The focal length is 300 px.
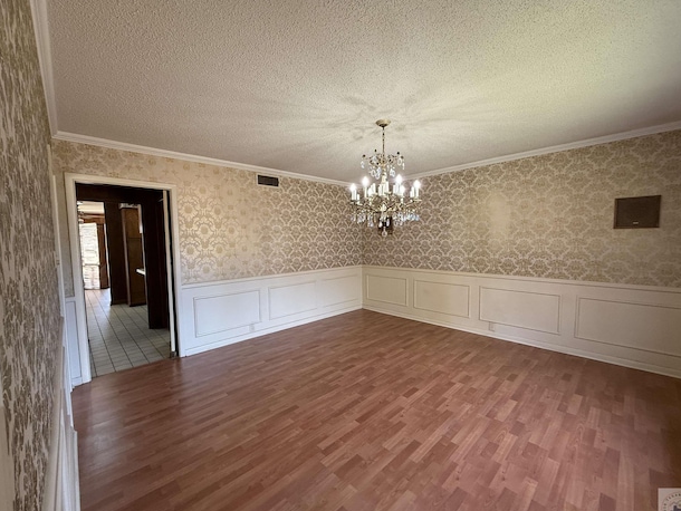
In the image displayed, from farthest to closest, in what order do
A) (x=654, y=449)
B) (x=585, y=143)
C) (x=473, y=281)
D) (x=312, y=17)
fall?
(x=473, y=281)
(x=585, y=143)
(x=654, y=449)
(x=312, y=17)

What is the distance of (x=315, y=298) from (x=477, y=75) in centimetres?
403

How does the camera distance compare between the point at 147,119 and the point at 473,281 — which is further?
the point at 473,281

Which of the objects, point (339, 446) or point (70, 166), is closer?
point (339, 446)

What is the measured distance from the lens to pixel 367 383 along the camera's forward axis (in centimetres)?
296

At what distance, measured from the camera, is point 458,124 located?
9.21ft

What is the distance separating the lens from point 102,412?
8.43 feet

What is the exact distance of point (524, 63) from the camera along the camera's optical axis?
6.08 feet

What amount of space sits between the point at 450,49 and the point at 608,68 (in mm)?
1107

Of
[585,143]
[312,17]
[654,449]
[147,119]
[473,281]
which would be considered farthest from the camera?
[473,281]

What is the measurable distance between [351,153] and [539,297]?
119 inches

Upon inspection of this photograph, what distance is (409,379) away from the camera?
302 centimetres

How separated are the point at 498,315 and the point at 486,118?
106 inches

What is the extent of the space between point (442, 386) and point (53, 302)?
9.75 ft

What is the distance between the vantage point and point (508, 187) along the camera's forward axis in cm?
400

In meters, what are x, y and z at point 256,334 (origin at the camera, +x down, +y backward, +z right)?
(1.16, -4.41, -1.24)

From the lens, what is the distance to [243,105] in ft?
7.77

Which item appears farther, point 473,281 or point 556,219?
point 473,281

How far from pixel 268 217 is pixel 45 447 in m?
3.94

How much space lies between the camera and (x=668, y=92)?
2.23m

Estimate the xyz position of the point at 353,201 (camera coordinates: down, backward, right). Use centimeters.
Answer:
(-51, -285, 13)

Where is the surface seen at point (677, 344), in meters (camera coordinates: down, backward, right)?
(0.90, -2.96, 3.40)

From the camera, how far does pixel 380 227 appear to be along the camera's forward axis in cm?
299
